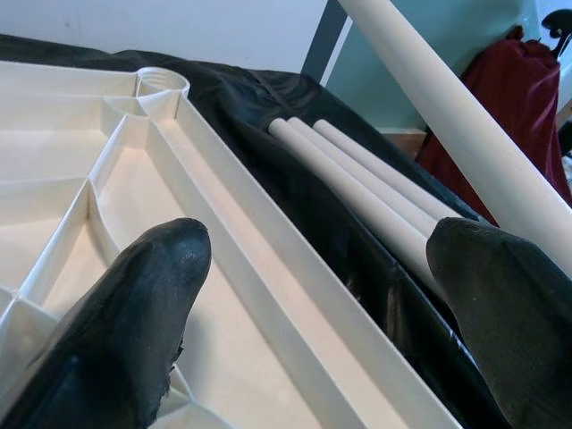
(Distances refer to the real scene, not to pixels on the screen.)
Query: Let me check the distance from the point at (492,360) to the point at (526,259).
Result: ~0.022 meters
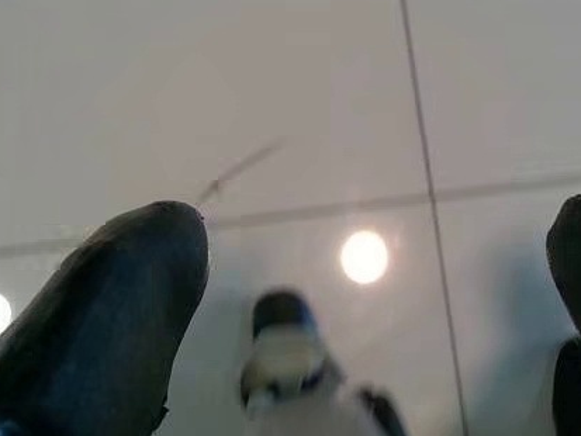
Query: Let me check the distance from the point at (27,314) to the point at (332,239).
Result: ~0.583 meters
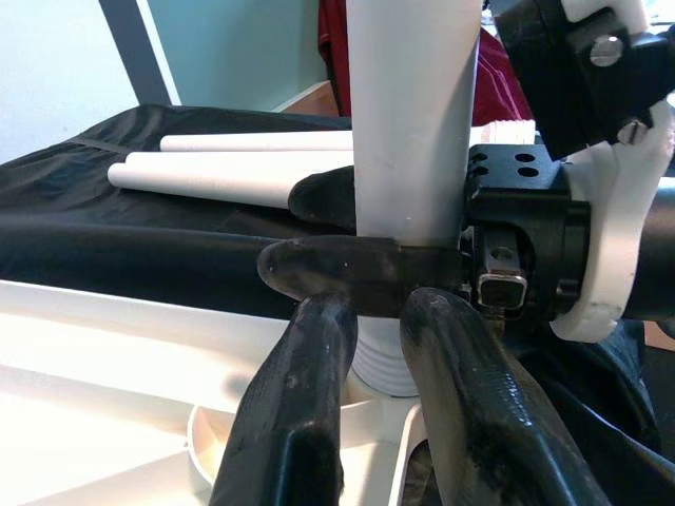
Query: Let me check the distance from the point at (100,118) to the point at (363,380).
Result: ~0.689 meters
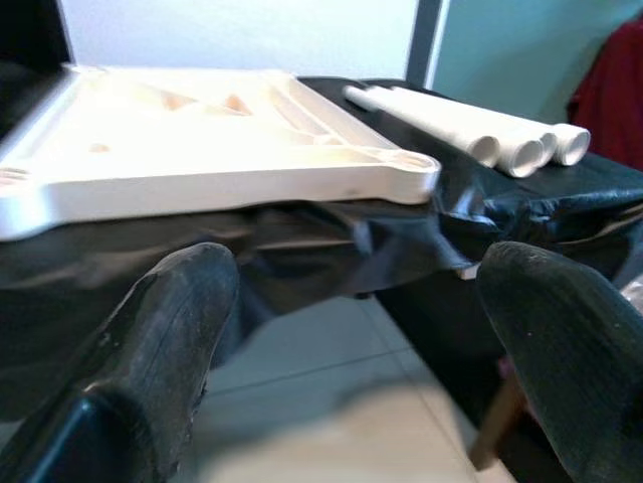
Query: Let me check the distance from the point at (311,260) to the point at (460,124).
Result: ~0.316 meters
